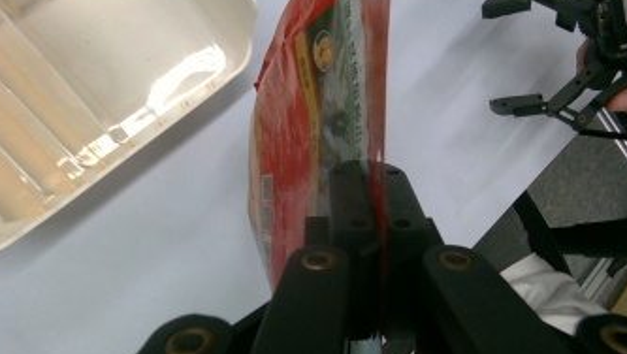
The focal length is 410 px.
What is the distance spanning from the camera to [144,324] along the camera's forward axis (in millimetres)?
322

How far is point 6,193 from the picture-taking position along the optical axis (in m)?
0.290

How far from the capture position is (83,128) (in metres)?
0.305

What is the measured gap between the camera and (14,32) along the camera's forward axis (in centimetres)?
29.1

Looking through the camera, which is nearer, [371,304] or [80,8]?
[371,304]

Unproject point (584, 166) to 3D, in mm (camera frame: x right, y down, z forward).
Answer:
(926, -35, 1362)

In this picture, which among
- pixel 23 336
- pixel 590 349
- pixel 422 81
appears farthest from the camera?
pixel 422 81

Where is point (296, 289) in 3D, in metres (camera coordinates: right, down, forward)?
(-0.003, 0.018, 0.065)

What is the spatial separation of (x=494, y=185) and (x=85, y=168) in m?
0.367

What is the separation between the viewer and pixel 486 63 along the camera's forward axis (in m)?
0.404

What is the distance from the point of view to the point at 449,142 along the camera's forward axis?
39.4 cm

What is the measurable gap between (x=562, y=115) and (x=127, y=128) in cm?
33.9

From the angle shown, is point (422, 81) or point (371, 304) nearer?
point (371, 304)

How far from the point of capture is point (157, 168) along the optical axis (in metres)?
0.323

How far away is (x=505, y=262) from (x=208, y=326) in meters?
0.625

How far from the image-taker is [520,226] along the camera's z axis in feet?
1.949

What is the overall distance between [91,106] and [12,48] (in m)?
0.064

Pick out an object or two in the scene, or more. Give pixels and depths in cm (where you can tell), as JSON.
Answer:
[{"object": "bag", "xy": [330, 104]}, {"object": "cream tray", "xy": [66, 85], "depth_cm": 30.1}]
